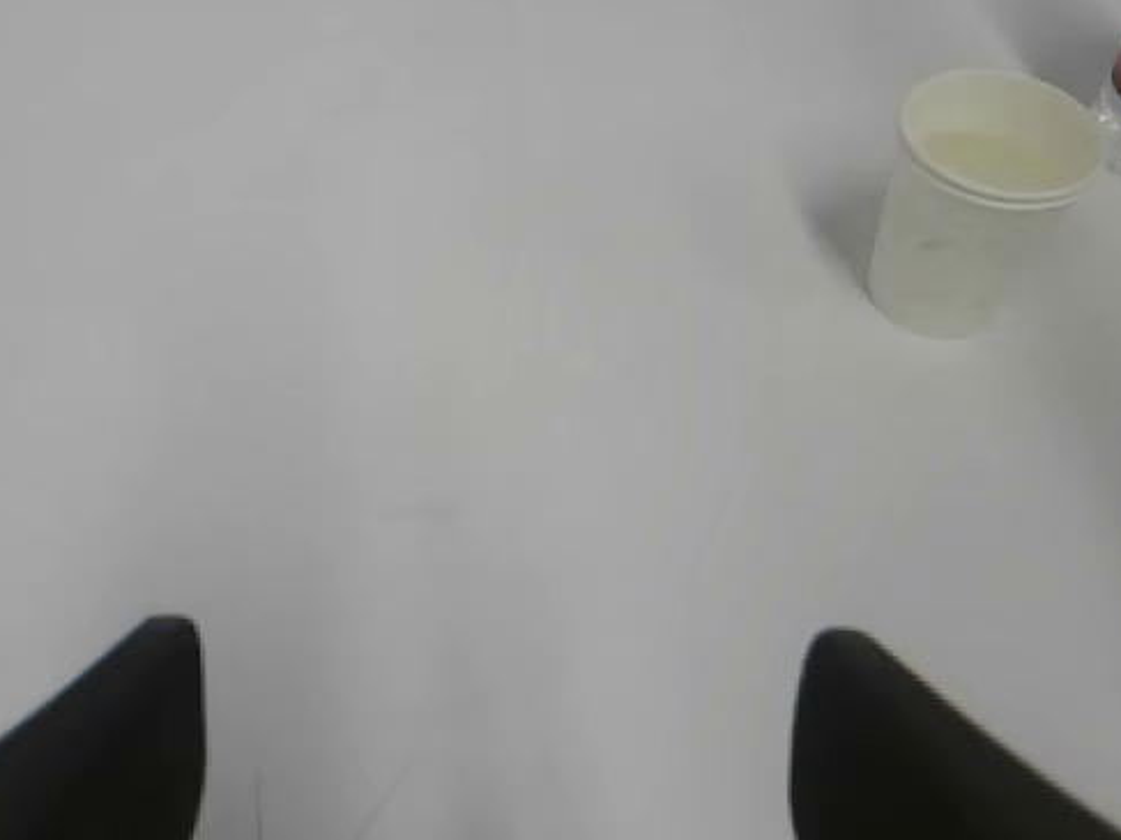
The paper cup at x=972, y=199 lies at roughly 39 cm from the camera.
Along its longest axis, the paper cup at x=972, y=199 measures 10 cm.
